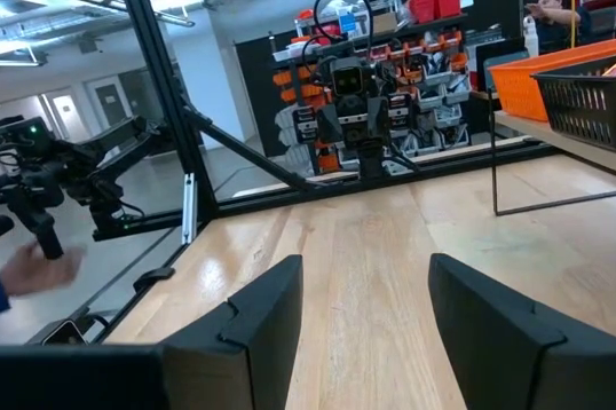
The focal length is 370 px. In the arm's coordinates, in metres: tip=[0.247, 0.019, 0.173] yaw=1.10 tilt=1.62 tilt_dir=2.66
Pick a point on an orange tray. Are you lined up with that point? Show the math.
Orange tray: at (516, 87)
Spot straight below the gripper: below the image
Offset right in the image ~ 0.196 m
Offset up in the image ~ 0.316 m
Image right, in the arm's axes = (cos(yaw), sin(yaw)) = (cos(1.10), sin(1.10)) = (0.454, 0.891)
Image up, in the arm's axes = (-sin(yaw), cos(yaw)) = (-0.891, 0.454)
Move = offset right * image right + offset up * image up = 0.196 * (0.454, 0.891) + 0.316 * (-0.891, 0.454) = (-0.193, 0.318) m
Target = tip + move = (0.247, 0.019) + (-0.193, 0.318) = (0.054, 0.337) m
Length of the move = sqrt((-0.193)**2 + 0.318**2) = 0.372 m
Lined up (within 0.02 m)? 0.372 >= 0.02, so no
